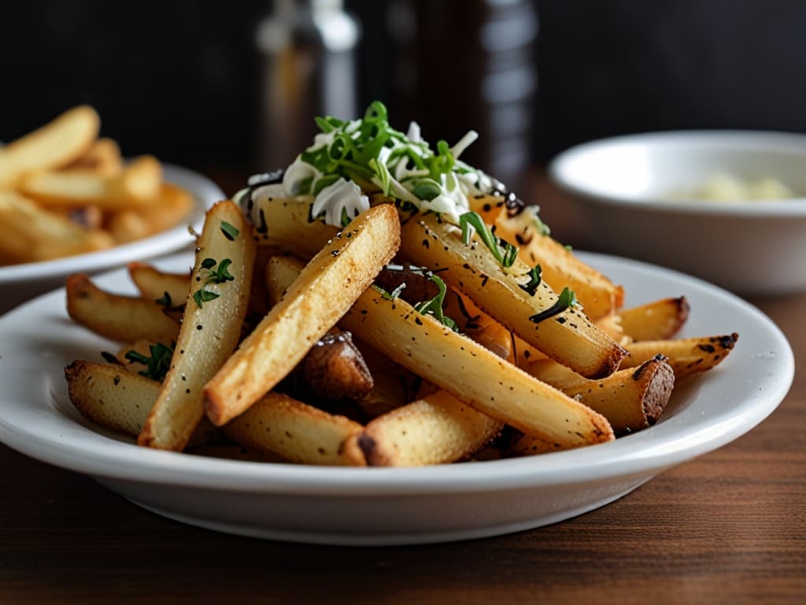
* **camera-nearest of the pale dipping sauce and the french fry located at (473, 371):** the french fry
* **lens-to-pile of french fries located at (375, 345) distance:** 52.7 cm
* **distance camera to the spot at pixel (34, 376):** 57.9 cm
